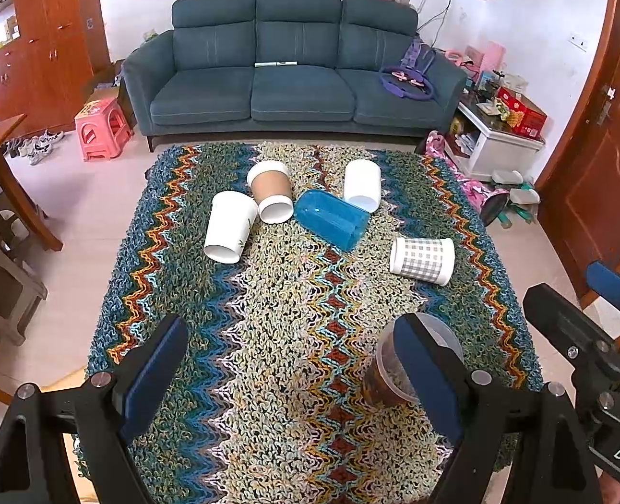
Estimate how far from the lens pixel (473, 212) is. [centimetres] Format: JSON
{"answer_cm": 54.2}
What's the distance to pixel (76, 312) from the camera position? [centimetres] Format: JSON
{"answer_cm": 94.1}
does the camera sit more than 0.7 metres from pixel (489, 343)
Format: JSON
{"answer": false}
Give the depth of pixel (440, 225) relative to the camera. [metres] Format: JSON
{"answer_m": 0.502}
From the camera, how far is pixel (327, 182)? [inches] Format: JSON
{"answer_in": 21.1}
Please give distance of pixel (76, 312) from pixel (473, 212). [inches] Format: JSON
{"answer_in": 56.0}
